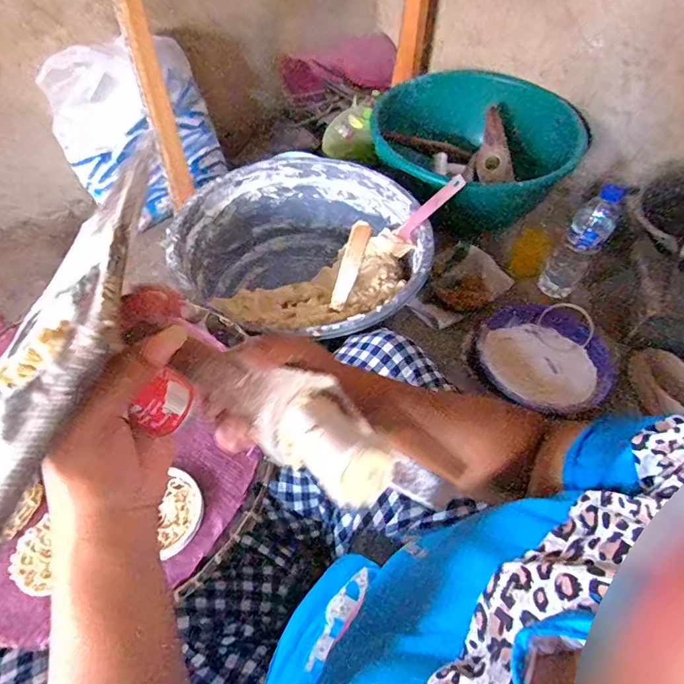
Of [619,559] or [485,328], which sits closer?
[619,559]

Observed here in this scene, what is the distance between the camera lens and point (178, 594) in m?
0.406

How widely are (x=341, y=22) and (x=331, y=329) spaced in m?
0.999

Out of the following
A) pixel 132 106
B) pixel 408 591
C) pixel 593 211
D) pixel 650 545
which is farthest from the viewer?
pixel 132 106

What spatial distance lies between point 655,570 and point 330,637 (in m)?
0.231

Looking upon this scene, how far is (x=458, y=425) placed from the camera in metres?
0.381

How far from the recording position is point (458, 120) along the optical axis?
110.2cm

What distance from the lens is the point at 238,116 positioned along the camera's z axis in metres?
1.132

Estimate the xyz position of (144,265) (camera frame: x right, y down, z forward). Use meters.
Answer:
(-0.401, -0.155, 0.950)

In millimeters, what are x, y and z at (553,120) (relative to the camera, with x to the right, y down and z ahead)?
(464, -488, 1028)

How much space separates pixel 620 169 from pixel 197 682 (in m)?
1.186

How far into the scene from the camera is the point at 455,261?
3.029ft

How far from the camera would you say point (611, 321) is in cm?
80.9

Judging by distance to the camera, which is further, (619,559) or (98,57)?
(98,57)

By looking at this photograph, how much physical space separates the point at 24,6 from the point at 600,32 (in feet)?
3.415

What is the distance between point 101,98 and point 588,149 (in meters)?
0.994

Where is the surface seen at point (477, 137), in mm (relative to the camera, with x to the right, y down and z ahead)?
(320, -482, 1103)

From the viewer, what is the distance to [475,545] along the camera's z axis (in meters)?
0.318

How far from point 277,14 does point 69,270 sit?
115.1 cm

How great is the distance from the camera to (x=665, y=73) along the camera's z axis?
859 mm

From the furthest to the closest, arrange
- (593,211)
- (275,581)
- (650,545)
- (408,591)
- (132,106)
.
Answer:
(132,106) > (593,211) > (275,581) > (408,591) > (650,545)

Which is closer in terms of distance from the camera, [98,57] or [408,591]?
[408,591]

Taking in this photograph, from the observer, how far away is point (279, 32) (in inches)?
44.88
